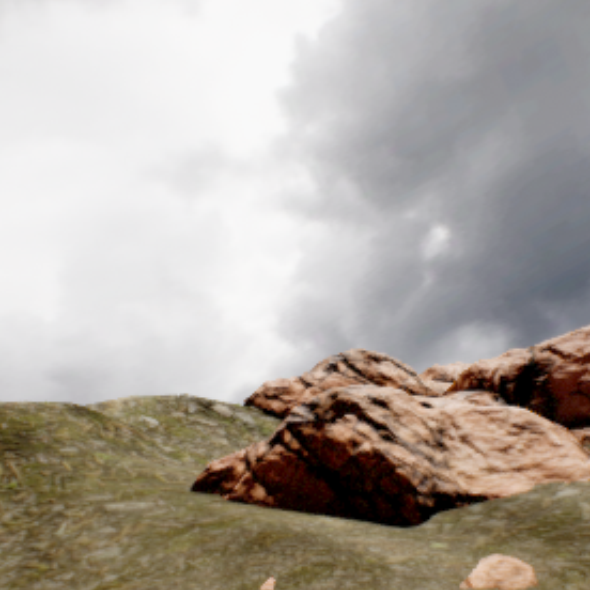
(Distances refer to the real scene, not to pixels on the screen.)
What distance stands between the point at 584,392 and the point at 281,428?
1543 cm

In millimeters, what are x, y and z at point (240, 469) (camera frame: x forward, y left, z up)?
(31900, 2508, -8512)

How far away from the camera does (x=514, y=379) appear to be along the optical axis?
35715 mm

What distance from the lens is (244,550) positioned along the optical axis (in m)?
23.2

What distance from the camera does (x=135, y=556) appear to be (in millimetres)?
24512

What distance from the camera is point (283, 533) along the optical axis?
2408cm

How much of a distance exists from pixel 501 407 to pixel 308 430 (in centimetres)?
968

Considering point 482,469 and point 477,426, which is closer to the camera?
point 482,469

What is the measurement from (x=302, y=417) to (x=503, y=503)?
1094 cm

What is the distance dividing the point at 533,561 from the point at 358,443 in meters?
10.4

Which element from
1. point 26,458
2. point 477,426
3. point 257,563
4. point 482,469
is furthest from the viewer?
point 26,458

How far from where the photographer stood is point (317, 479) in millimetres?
29119

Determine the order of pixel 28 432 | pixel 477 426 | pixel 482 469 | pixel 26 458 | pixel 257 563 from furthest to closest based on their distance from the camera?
pixel 28 432, pixel 26 458, pixel 477 426, pixel 482 469, pixel 257 563

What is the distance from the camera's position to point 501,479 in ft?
91.2

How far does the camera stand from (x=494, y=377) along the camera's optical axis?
3602 cm

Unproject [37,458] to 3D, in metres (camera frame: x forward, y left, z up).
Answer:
(37.36, 13.98, -9.26)

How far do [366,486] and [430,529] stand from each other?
3.70m

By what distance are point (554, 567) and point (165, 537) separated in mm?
14303

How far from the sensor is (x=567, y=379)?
34783 mm

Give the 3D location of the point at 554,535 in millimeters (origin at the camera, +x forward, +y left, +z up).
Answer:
(21936, -8812, -8256)

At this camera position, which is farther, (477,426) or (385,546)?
(477,426)

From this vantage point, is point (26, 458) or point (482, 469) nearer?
point (482, 469)

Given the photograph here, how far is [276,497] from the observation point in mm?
29248
